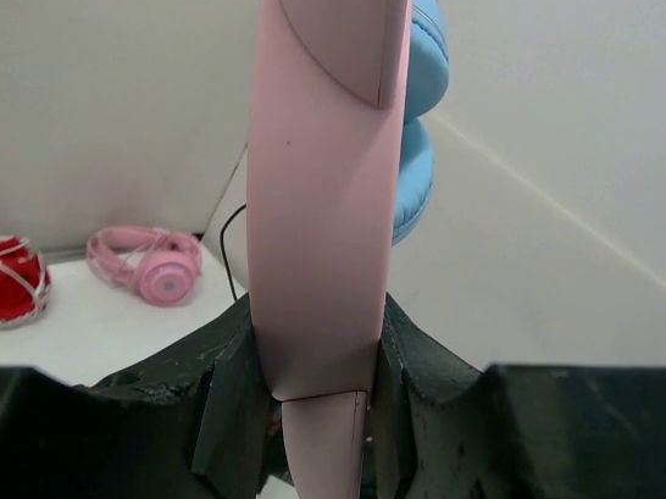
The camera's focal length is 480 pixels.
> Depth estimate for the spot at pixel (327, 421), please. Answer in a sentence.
Seen from the camera, the spot at pixel (327, 421) lies at a depth of 11.8 cm.
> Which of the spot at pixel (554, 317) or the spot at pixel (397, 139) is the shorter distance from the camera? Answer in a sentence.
Looking at the spot at pixel (554, 317) and the spot at pixel (397, 139), what sits nearer the lens is the spot at pixel (397, 139).
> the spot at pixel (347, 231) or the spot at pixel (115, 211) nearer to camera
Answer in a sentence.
Of the spot at pixel (115, 211) and the spot at pixel (347, 231), the one nearer the lens is the spot at pixel (347, 231).
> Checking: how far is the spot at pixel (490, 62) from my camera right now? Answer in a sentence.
The estimated depth of the spot at pixel (490, 62) from the camera is 73.2 cm.
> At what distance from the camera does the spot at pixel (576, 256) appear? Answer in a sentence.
Measured from the camera, the spot at pixel (576, 256) is 70.1 cm away.
